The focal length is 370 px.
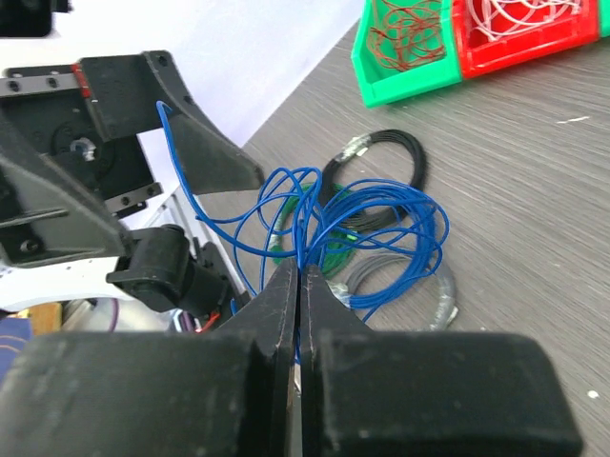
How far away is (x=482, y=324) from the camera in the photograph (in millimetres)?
310

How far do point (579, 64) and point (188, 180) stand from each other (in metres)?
0.39

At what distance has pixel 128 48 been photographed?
57.3 cm

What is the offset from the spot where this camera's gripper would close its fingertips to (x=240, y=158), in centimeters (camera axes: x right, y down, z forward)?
(-3.8, -6.1, 8.2)

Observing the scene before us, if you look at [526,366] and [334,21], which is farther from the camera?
[334,21]

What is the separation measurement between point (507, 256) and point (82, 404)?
13.79 inches

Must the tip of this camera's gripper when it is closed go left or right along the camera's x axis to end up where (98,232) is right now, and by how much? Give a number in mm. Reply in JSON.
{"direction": "left", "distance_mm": 90}

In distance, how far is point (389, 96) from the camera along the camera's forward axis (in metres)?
0.46

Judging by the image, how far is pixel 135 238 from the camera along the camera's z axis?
0.43 meters

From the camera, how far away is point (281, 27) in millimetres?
657

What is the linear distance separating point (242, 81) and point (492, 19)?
41.6 centimetres

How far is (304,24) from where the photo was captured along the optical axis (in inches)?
26.44

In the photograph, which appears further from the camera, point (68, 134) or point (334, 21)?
point (334, 21)

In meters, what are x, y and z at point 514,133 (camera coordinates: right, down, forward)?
(0.209, -0.095, 0.372)

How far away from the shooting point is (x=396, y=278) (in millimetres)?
375

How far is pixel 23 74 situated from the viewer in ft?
0.68

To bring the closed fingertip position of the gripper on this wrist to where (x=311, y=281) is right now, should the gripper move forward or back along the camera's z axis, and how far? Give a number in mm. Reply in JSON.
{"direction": "back", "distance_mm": 33}

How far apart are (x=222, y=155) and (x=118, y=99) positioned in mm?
77

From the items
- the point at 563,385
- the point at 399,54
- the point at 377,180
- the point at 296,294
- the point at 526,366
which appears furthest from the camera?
the point at 399,54

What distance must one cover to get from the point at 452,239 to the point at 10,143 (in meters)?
0.34

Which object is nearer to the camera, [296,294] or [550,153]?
[296,294]

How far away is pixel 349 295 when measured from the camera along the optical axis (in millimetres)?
374

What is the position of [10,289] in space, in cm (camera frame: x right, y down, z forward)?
(-36.0, 7.5, 44.8)

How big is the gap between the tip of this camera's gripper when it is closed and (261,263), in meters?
0.35

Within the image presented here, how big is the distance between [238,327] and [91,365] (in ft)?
0.16

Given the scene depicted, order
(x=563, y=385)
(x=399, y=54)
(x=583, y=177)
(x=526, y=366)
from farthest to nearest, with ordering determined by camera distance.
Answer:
(x=399, y=54)
(x=583, y=177)
(x=563, y=385)
(x=526, y=366)

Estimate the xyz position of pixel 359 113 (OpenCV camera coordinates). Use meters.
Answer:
(0.075, -0.161, 0.525)
